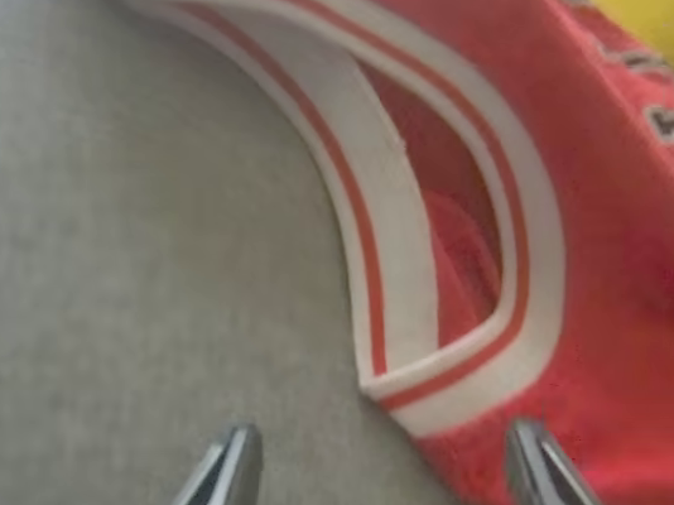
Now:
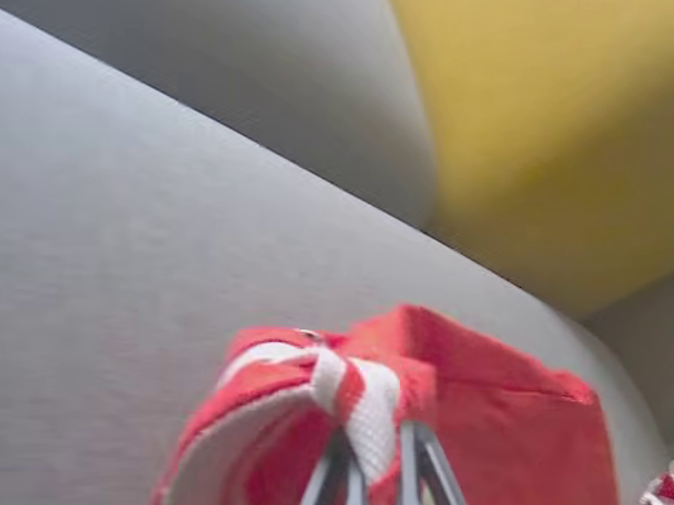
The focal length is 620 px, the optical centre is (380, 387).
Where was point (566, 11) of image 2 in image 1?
out of view
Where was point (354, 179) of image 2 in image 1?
hidden
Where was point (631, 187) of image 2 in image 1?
out of view
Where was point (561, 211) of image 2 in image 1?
out of view
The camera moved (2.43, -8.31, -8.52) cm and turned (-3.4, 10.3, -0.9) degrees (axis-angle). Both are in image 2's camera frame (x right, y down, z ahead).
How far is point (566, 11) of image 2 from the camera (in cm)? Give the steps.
In image 1: out of view, so can't triangulate
Estimated depth ≈ 66.2 cm
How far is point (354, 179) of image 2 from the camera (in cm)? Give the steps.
In image 1: hidden, so can't triangulate
Estimated depth ≈ 61.2 cm
